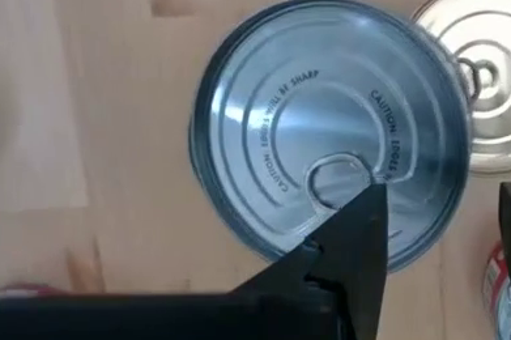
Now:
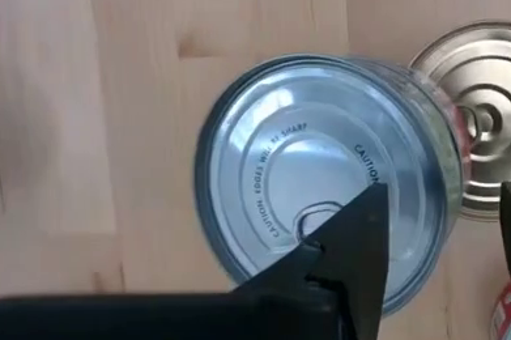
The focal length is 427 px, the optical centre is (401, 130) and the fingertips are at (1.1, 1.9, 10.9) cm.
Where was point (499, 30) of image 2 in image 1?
out of view
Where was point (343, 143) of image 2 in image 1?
[358, 90]
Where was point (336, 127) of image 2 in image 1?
[350, 74]
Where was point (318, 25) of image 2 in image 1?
out of view
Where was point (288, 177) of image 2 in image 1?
[297, 128]
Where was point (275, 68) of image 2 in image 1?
[281, 12]
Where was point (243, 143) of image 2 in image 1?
[248, 94]
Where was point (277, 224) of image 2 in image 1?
[286, 178]
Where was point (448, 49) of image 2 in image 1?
[447, 3]
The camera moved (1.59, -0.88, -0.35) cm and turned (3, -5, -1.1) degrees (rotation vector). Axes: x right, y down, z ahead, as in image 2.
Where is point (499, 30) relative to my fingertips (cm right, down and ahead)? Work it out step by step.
Match in image 1: out of view, so can't triangulate
Depth: about 18.1 cm
Right of the camera = (x - centre x) * depth / focal length = (499 - 401) * 18.1 / 427 = 4.2 cm
Down from the camera = (y - centre y) * depth / focal length = (30 - 130) * 18.1 / 427 = -4.2 cm
From the fingertips = (right, down, depth) - fingertips = (4.2, -4.2, 18.1) - (1.1, 1.9, 10.9) = (3.1, -6.1, 7.2) cm
Would closing now pinch that exact spot? no
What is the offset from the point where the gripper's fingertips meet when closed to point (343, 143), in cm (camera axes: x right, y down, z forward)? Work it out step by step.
Match in image 1: (358, 90)
Lens distortion: small
Corrected for the turn = (358, 90) rotated by (-3, 5, 1.1) degrees = (396, 112)
Disparity in x = 396 - 343 = 53 px
Pixels from centre = 396 - 401 = -5 px
Depth = (focal length * move right - pixels from centre * move ahead) / disparity = (427 * 1.59 - (-5) * (-0.35)) / 53 = (678.93 - 1.75) / 53 = 677.18 / 53 = 12.8 cm
Right of the camera = (x - centre x) * depth / focal length = (343 - 401) * 12.8 / 427 = -1.7 cm
Down from the camera = (y - centre y) * depth / focal length = (143 - 130) * 12.8 / 427 = 0.4 cm
From the fingertips = (right, down, depth) - fingertips = (-1.7, 0.4, 12.8) - (1.1, 1.9, 10.9) = (-2.8, -1.5, 1.9) cm
Would closing now pinch that exact spot? no
